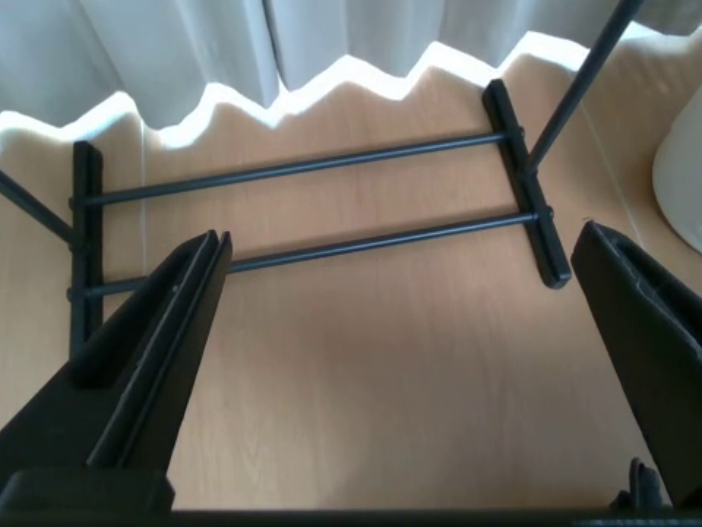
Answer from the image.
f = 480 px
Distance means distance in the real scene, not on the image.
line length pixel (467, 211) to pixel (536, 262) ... 14.4cm
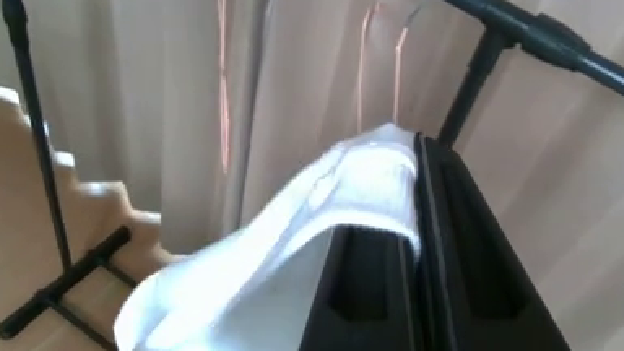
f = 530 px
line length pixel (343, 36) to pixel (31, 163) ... 130.0cm
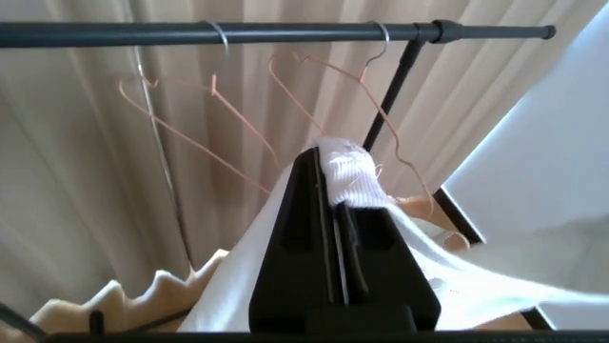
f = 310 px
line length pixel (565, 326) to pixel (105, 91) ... 190.4cm
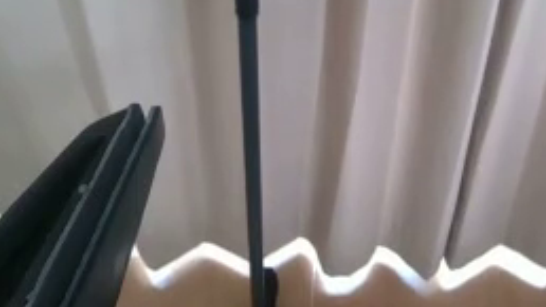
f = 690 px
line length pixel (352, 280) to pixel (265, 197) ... 26.8cm
